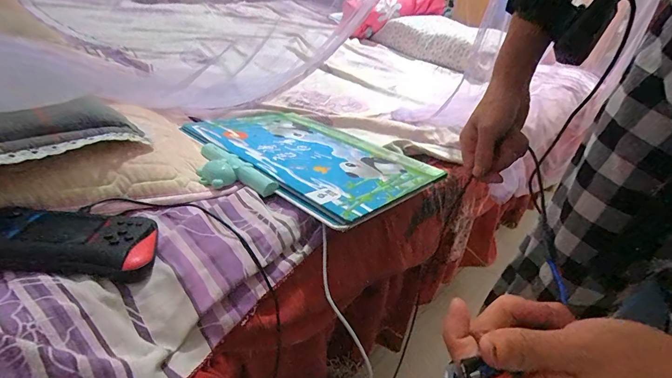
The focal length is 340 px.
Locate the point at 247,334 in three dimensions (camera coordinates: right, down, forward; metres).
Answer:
(-0.088, 0.144, 0.339)

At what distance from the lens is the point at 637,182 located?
1.300 feet

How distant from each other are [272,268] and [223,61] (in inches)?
36.59

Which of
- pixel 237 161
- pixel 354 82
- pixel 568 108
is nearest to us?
pixel 237 161

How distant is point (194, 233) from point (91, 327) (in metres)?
0.119

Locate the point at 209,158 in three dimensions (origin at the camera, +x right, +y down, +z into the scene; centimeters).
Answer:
(-18.3, -4.4, 49.4)

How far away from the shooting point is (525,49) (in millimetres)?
386

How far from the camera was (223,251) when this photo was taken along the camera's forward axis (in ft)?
1.139

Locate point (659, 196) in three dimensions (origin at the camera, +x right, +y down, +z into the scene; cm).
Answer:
(35.5, 0.8, 37.5)

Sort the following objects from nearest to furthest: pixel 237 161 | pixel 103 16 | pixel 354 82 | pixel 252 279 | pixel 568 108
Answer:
1. pixel 252 279
2. pixel 237 161
3. pixel 354 82
4. pixel 568 108
5. pixel 103 16

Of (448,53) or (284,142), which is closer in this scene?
(284,142)

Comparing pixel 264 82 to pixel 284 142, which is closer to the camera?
pixel 284 142

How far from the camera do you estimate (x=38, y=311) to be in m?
0.245

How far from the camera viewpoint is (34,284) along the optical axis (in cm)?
26.4

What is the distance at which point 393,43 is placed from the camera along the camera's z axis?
148.8cm

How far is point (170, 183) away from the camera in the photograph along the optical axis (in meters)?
0.410

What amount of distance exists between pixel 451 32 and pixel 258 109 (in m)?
0.925

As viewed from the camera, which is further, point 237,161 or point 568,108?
point 568,108

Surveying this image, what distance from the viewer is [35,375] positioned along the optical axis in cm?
22.0

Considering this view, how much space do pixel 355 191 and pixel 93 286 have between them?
29.0cm

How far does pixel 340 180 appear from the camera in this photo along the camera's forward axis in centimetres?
47.1

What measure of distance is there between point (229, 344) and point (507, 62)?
0.425 metres

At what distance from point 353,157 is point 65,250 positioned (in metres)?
0.389
